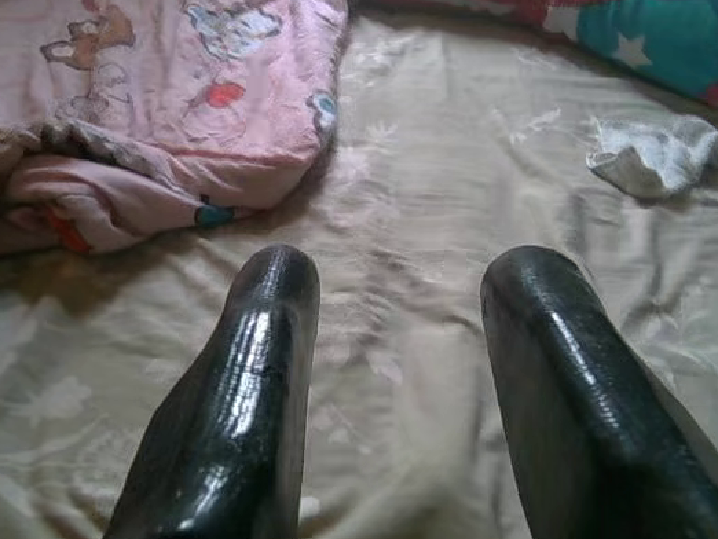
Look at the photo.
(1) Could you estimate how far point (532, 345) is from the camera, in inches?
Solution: 3.1 in.
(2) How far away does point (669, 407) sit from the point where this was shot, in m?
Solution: 0.062 m.
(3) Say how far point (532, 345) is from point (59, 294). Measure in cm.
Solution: 50.3 cm.
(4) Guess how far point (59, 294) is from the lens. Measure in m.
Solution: 0.489 m.
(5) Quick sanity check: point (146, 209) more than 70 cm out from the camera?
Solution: No.
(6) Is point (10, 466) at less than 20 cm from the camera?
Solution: No.
